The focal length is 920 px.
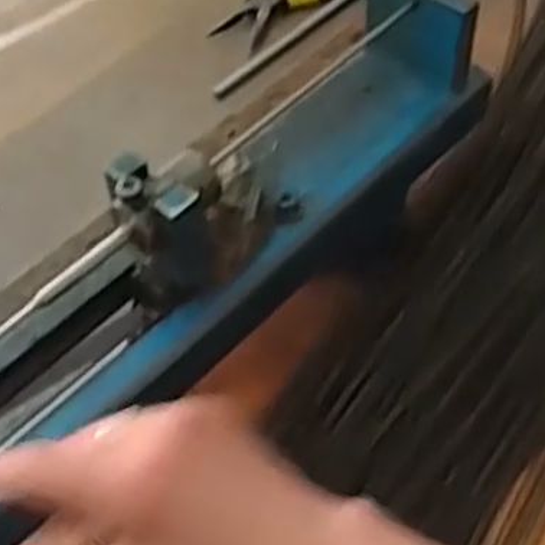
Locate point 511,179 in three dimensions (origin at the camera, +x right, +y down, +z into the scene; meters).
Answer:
(0.156, -0.060, 0.603)

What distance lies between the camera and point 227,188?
48.8 centimetres

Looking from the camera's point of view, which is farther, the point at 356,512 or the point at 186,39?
the point at 186,39

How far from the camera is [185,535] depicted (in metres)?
0.337

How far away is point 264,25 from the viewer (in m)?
0.742

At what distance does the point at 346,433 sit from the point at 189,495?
0.154 m

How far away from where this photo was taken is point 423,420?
19.09 inches

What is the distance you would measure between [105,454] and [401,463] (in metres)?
0.176

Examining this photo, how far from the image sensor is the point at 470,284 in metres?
0.549

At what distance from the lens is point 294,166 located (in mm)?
529

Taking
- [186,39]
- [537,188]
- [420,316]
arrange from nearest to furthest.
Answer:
[420,316], [537,188], [186,39]

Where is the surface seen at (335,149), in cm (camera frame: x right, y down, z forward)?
(3.7, -7.2, 53.9)

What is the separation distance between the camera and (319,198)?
20.27 inches

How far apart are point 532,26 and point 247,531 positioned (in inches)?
19.84

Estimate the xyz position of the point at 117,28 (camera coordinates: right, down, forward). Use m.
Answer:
(-0.127, -0.199, 0.752)

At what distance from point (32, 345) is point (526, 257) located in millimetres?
297

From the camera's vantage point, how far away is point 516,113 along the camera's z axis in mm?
642

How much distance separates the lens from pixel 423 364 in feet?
1.674

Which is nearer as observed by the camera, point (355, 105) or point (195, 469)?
point (195, 469)

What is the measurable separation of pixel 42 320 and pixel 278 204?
143mm

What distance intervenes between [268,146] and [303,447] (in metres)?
0.179

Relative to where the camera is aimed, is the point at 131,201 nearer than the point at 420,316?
Yes

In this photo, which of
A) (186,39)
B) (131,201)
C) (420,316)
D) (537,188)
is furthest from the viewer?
(186,39)
